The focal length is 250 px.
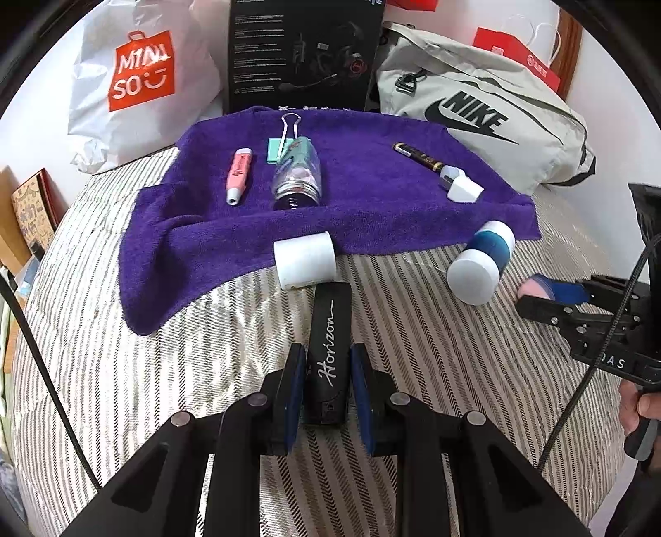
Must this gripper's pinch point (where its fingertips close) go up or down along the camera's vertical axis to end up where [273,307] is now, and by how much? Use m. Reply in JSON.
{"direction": "up", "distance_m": 0.023}

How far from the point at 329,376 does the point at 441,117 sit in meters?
0.378

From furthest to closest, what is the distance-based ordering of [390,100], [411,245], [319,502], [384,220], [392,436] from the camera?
[390,100] → [411,245] → [384,220] → [319,502] → [392,436]

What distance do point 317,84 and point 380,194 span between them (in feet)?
0.754

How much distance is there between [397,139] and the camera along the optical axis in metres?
0.297

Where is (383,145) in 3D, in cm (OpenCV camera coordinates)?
(7.3, -18.2, 28.4)

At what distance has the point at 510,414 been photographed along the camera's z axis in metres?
0.113

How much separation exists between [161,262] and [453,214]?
0.193m

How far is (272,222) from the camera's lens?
0.442 feet

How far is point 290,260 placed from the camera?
13.1cm

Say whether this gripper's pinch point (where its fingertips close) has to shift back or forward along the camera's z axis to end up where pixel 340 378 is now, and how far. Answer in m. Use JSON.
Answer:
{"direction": "back", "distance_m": 0.022}

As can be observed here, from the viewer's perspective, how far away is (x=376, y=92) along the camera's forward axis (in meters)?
0.335

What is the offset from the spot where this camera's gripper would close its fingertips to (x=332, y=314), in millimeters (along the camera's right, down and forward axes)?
(3, -21, 0)

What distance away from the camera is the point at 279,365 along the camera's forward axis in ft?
0.408

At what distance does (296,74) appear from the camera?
261 mm

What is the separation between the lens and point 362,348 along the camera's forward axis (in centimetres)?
11.3

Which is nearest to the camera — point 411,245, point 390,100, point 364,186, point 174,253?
point 174,253

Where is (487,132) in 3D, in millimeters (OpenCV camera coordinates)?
(230, -221, 260)

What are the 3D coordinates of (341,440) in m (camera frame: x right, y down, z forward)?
(0.007, 0.073, 0.105)

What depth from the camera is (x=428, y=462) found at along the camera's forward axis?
0.049 metres

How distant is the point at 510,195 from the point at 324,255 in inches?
9.25

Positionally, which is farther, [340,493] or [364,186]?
[364,186]

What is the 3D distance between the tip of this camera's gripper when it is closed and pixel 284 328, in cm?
2.7

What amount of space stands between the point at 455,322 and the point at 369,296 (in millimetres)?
61

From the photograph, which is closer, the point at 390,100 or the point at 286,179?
the point at 286,179

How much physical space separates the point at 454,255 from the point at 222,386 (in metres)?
0.189
